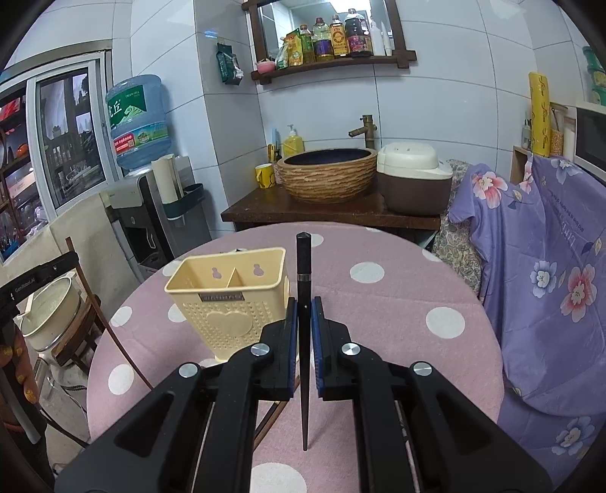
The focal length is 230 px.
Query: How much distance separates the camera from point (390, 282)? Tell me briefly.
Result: 42.1 centimetres or so.
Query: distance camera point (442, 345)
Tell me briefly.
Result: About 28.0 centimetres.
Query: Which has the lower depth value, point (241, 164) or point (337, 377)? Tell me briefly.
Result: Point (337, 377).
